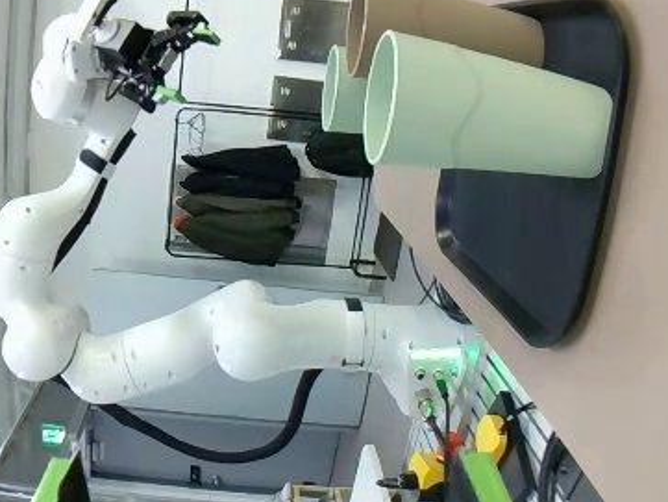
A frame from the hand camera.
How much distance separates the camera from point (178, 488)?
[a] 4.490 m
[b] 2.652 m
a
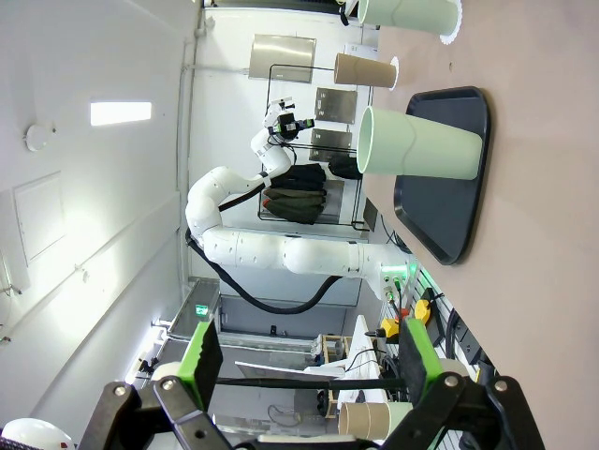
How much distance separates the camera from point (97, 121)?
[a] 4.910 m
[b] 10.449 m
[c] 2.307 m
c
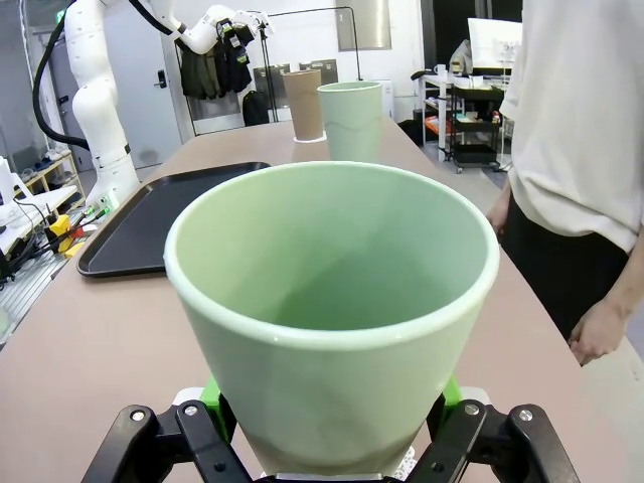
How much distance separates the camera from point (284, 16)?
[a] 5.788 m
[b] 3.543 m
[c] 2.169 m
b
